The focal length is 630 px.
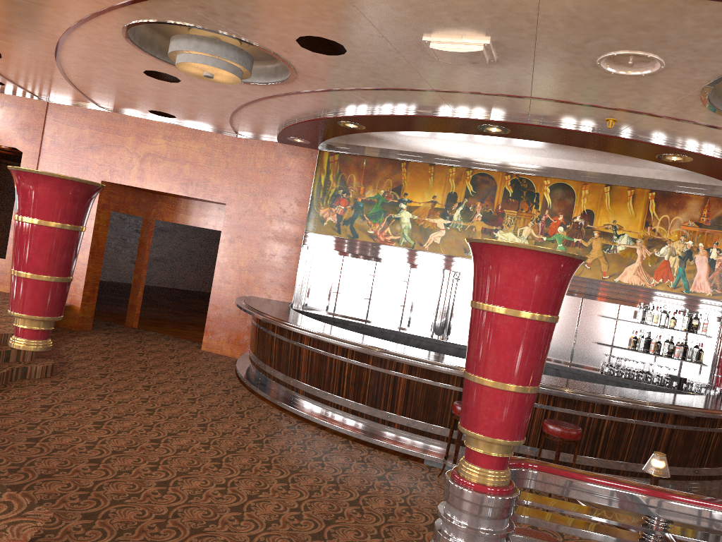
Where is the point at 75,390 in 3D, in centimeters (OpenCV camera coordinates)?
(-306, 119, 670)

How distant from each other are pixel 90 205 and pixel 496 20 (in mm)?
2849

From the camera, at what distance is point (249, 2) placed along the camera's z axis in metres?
4.55

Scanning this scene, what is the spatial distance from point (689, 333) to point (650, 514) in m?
7.12

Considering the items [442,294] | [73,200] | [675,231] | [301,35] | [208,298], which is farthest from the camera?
[208,298]

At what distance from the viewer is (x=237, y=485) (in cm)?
490

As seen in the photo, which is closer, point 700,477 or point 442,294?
point 700,477

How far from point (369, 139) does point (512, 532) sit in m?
8.35

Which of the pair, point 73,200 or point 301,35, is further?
point 301,35

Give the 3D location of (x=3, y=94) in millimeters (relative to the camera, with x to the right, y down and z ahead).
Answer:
(-5760, -2989, 10084)

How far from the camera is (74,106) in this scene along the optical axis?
10071 mm

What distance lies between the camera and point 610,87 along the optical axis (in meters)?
4.98

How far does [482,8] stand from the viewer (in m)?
3.96

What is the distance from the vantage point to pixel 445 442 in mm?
6395

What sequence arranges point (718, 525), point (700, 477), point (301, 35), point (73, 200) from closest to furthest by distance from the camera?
point (718, 525), point (73, 200), point (301, 35), point (700, 477)

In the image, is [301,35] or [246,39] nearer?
[301,35]

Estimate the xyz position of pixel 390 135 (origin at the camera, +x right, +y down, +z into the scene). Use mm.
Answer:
(434, -2133, 9279)

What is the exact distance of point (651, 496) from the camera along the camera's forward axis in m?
2.21

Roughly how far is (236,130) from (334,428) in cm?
539

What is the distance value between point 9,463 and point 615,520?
4.20 metres

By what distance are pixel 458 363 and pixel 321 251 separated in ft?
14.4

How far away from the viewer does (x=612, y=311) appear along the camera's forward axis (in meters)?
8.79

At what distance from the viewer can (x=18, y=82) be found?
9160 mm
